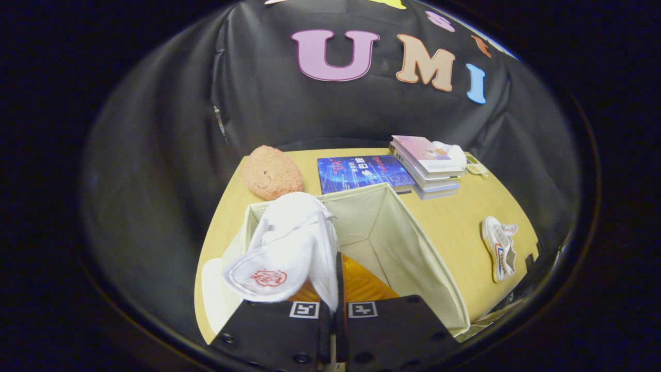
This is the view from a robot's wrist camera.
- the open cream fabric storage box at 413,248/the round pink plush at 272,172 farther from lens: round pink plush
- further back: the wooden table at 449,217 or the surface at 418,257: wooden table at 449,217
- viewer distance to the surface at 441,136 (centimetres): 72.8
